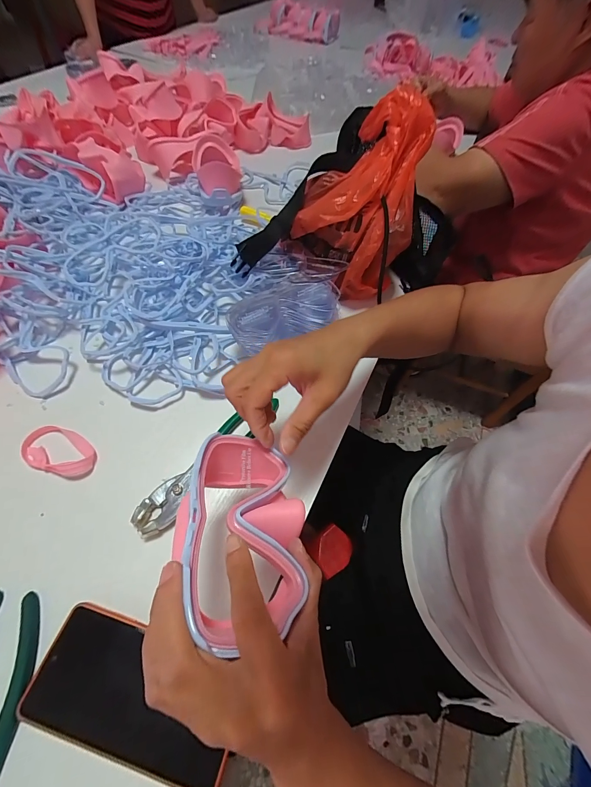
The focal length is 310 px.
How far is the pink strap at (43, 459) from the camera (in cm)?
34.6
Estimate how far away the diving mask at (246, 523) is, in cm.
22.8
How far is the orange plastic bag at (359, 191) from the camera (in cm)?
43.2
